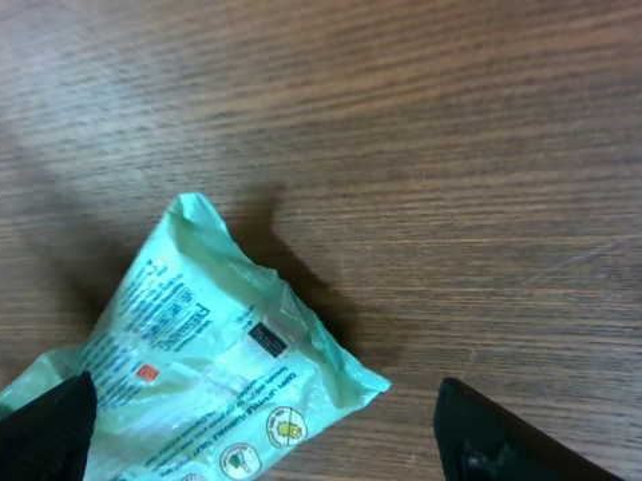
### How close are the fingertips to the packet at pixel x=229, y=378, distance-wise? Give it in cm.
about 3.0 cm

